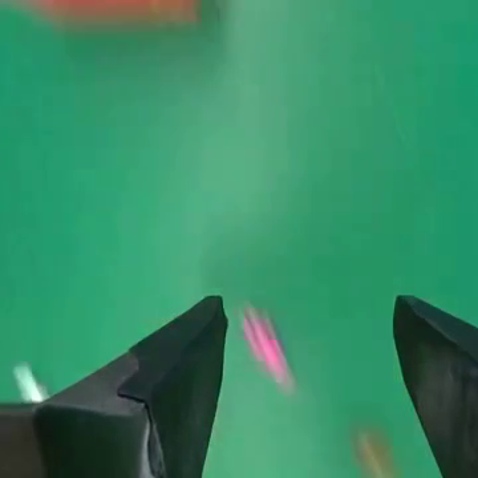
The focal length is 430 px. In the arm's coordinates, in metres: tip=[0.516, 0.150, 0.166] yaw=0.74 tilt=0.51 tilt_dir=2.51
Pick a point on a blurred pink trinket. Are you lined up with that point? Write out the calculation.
Blurred pink trinket: pixel (266, 348)
Spot straight below the gripper: (315, 312)
Error right in the picture ≈ -0.031 m
Error up in the picture ≈ -0.021 m
Picture right, in the arm's axes = (cos(yaw), sin(yaw)) = (cos(0.74), sin(0.74)) = (0.738, 0.674)
Picture up, in the arm's axes = (-sin(yaw), cos(yaw)) = (-0.674, 0.738)
Move = error right · picture right + error up · picture up = -0.031 · (0.738, 0.674) + (-0.021) · (-0.674, 0.738) = (-0.009, -0.036) m
New position = tip + move = (0.516, 0.150) + (-0.009, -0.036) = (0.507, 0.114) m
Distance to move = √((-0.009)² + (-0.036)²) = 0.037 m
Lined up (within 0.02 m)? 0.037 ≥ 0.02, so no
